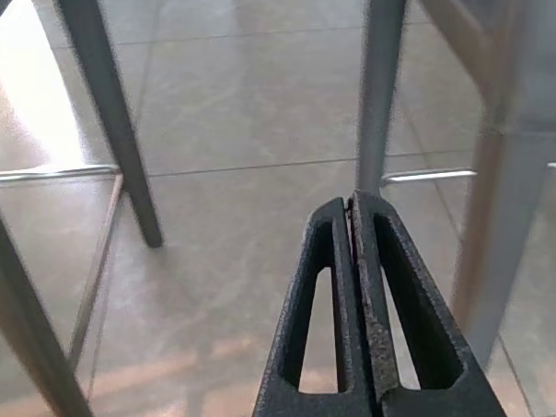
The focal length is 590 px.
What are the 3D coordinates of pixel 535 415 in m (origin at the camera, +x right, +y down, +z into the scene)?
(0.341, 0.274, 0.758)

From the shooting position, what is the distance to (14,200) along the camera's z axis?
115.3cm

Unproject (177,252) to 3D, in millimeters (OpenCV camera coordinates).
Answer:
(-171, 77, 1023)

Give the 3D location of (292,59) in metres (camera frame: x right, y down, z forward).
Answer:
(0.038, -0.374, 1.516)

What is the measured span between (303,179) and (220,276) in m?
0.282

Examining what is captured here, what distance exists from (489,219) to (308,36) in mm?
1287

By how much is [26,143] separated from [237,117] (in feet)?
1.479

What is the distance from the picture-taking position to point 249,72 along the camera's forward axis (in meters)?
1.478

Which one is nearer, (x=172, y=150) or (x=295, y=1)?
(x=172, y=150)

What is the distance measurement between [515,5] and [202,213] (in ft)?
2.742

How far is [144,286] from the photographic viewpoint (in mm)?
971

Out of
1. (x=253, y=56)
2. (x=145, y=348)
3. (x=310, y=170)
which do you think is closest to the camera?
(x=145, y=348)

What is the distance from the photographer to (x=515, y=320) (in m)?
0.880

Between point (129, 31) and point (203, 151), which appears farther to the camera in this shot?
point (129, 31)

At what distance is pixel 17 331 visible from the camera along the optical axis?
53.8 cm

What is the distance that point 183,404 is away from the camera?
80.6cm

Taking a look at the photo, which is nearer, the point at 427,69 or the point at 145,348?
the point at 145,348

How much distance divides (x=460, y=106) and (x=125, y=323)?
86.3 centimetres

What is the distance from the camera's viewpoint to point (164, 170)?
1.201 m

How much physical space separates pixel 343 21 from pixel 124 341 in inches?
44.54

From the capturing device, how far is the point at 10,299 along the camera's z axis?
0.513 meters

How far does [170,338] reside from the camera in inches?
35.07

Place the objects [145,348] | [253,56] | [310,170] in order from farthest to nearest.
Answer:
[253,56], [310,170], [145,348]
